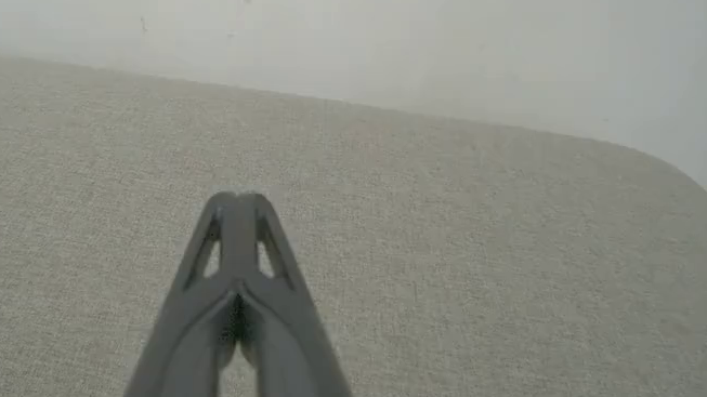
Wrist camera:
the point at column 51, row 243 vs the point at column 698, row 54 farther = The point at column 698, row 54.
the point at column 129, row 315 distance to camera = 261 millimeters.
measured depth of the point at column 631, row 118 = 684 millimeters.
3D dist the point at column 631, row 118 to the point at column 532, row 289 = 427 millimeters.
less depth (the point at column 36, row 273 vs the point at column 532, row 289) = The point at column 36, row 273.
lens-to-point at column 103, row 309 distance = 258 millimeters.
